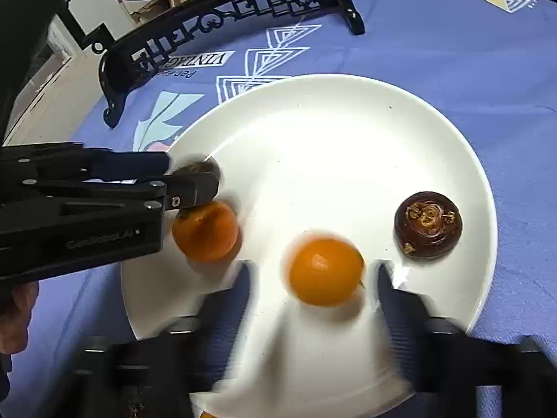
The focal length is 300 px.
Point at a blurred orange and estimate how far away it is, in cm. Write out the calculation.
Pixel: (325, 272)
Endpoints: (291, 263), (360, 280)
Apparent size = √((360 − 291)² + (280 − 263)²) = 71 px
True size ≈ 3.3 cm
Depth = focal length × true size / apparent size = 300 × 3.3 / 71 = 13.9 cm
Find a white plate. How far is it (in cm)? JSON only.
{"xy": [338, 132], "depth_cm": 23.8}
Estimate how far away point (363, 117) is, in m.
0.233
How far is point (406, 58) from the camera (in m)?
0.288
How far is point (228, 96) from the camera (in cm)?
32.1
